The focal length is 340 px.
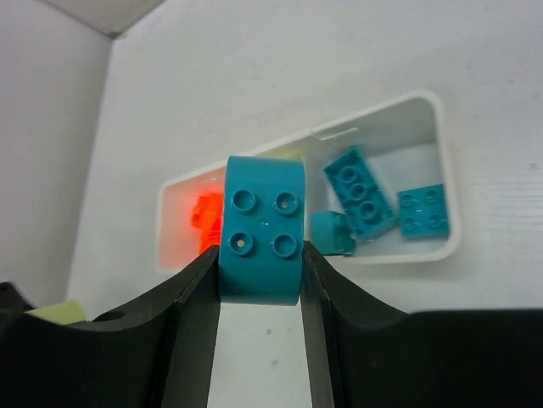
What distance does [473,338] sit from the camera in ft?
0.105

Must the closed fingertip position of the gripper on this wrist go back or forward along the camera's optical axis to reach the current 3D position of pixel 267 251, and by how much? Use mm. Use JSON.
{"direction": "back", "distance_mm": 21}

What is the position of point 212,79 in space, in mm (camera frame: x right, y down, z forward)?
(-80, -168, 443)

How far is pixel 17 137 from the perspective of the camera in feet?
2.132

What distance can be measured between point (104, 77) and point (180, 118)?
0.382 meters

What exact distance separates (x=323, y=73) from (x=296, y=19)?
85 millimetres

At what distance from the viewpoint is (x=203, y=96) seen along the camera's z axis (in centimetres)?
45.2

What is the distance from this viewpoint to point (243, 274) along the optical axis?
12.6cm

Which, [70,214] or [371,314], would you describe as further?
[70,214]

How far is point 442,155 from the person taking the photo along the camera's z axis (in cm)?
17.9

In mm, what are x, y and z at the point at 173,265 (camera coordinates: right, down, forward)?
(-104, 61, 348)

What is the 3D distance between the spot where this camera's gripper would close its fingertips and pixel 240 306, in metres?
0.210

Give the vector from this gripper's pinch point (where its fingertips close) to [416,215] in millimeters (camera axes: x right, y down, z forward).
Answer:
(99, -13, 71)

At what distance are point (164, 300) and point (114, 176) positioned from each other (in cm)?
57.9

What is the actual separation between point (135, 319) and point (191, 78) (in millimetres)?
468

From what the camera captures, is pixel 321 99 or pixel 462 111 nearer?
pixel 462 111

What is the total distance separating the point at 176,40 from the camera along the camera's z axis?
533 millimetres

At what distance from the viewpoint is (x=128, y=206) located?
1.782 ft

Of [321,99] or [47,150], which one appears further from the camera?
[47,150]

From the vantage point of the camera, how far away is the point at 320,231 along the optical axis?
24.7 centimetres

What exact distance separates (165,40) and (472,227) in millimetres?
548

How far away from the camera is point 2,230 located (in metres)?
0.633

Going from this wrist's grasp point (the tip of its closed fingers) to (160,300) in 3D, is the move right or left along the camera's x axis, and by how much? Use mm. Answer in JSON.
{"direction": "left", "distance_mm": 23}

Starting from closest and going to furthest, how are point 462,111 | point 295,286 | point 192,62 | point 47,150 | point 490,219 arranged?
point 295,286 < point 490,219 < point 462,111 < point 192,62 < point 47,150

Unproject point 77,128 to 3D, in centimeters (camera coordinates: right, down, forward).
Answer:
(-43.0, -17.0, 73.0)

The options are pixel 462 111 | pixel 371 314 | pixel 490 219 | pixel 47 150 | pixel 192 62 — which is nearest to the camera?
pixel 371 314

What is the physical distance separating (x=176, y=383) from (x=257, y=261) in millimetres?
59
